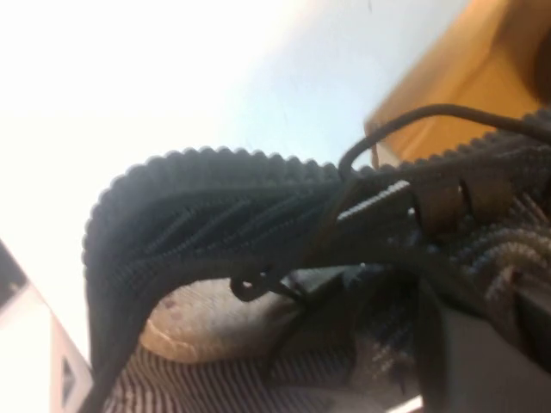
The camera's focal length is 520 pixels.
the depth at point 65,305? about 460mm
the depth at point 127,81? about 475mm
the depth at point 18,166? about 488mm
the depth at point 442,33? about 415mm
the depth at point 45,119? about 489mm
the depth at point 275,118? about 438mm
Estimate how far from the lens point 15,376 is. about 466mm
